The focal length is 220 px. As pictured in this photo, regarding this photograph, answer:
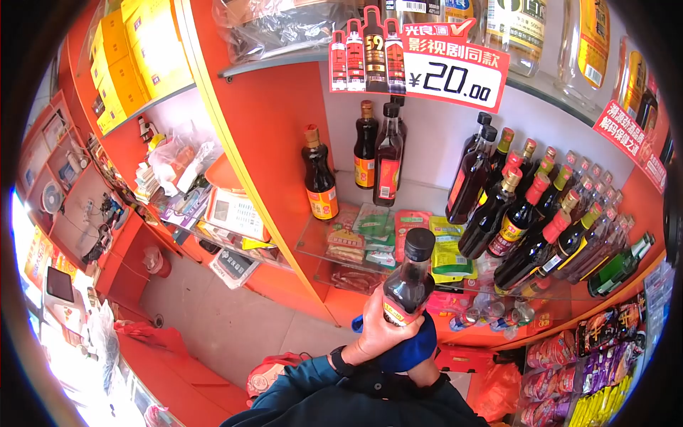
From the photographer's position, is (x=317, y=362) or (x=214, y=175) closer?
(x=317, y=362)

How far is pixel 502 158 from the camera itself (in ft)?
1.299

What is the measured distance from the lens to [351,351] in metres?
0.313

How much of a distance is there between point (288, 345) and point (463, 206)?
4.243ft

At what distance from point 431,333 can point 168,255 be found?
83.69 inches

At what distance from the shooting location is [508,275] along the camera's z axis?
354mm

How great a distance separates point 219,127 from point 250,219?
0.299 m

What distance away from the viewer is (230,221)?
1.689 feet

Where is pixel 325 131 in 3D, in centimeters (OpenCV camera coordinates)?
(-5.9, -21.6, 54.3)

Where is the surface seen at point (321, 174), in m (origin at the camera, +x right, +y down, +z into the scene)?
(-0.055, -0.081, 0.439)

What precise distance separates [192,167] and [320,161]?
20.17 inches

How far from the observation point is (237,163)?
0.284 metres

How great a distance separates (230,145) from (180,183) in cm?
56.7

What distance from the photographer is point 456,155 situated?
19.29 inches

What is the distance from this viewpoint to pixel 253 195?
1.117 feet

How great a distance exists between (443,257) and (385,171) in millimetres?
324

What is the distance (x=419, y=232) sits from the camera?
21.4 cm

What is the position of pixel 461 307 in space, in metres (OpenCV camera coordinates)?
(0.431, 0.354, 0.694)

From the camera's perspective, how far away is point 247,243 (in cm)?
61.9
